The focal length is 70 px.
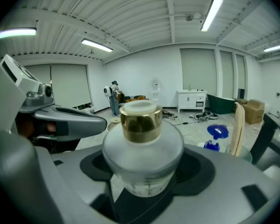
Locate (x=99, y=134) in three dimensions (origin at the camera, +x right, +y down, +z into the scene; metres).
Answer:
(-0.972, 0.552, 1.621)

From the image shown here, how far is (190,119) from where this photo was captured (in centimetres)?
169.9

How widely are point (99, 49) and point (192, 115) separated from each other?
4202 millimetres

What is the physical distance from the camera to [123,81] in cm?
317.1

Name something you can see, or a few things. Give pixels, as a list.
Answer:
- blue pump bottle (216, 131)

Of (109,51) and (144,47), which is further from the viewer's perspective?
(144,47)

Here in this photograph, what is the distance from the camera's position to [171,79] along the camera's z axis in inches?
93.88

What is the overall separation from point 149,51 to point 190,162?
3352mm

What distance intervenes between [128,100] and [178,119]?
7.149ft

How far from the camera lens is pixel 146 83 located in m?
2.805

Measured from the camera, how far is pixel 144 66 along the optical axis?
2596 millimetres

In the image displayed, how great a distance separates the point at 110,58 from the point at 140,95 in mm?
2449

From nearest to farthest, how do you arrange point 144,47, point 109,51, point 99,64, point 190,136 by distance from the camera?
1. point 190,136
2. point 109,51
3. point 144,47
4. point 99,64

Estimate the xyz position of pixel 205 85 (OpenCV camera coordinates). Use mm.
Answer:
(2397, -937, 1988)

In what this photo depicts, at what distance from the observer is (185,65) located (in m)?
2.041

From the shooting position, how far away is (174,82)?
2364 millimetres

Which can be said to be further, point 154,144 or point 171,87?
point 171,87

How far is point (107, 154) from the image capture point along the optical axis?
0.227 ft
